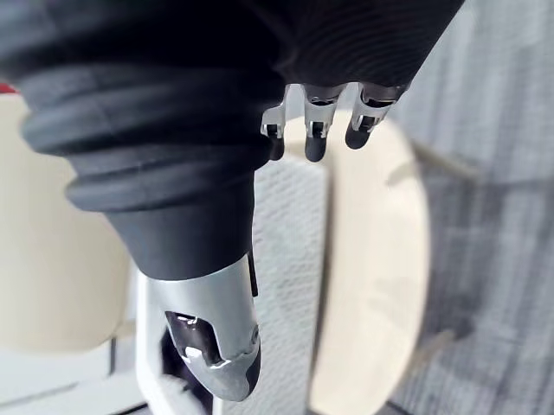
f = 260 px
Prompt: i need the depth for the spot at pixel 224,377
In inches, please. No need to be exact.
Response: The depth is 3 inches.

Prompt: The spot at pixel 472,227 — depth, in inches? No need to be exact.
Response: I'd estimate 22 inches.

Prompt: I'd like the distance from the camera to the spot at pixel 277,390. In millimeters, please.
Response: About 282 millimeters from the camera.

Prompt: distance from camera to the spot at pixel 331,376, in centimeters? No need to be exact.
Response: Close to 30 centimeters.

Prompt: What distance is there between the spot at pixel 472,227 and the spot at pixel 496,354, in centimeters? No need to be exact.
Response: Just about 26 centimeters.

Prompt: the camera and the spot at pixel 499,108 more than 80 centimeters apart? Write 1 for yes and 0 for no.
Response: 0

